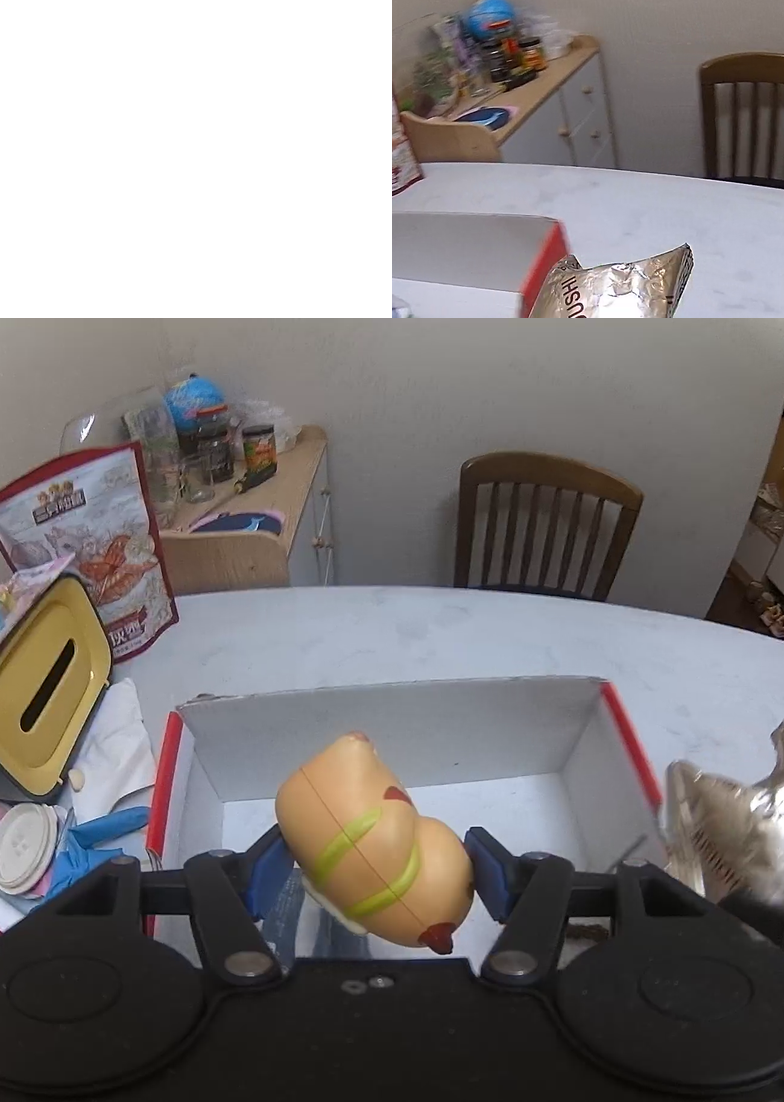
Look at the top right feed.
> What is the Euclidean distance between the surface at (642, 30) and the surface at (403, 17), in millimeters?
Around 626 mm, point to point.
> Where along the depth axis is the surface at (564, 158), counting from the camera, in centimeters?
Approximately 100.8 cm.
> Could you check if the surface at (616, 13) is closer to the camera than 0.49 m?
nope
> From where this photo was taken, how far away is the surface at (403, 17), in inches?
37.1 in from the camera.
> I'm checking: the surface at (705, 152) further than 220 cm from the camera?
nope
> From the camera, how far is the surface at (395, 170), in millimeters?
Roughly 687 mm from the viewpoint.
